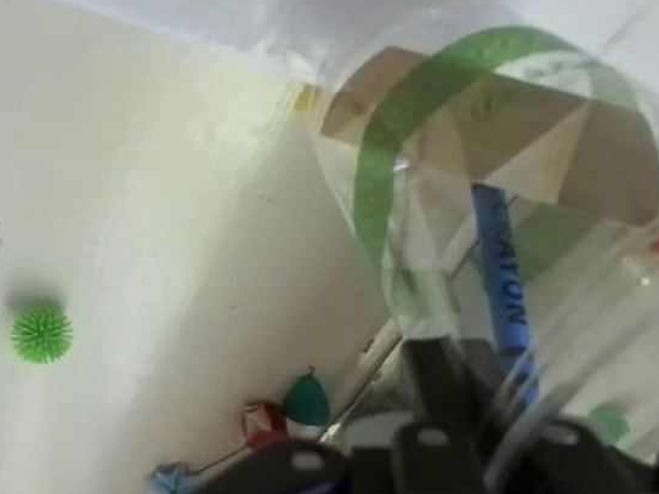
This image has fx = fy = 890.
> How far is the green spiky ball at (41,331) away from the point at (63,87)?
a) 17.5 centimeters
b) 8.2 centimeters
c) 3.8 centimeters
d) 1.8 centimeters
a
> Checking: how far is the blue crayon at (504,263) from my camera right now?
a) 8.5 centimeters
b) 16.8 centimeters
b
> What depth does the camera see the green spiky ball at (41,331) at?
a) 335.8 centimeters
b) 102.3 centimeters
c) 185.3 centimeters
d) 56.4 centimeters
d
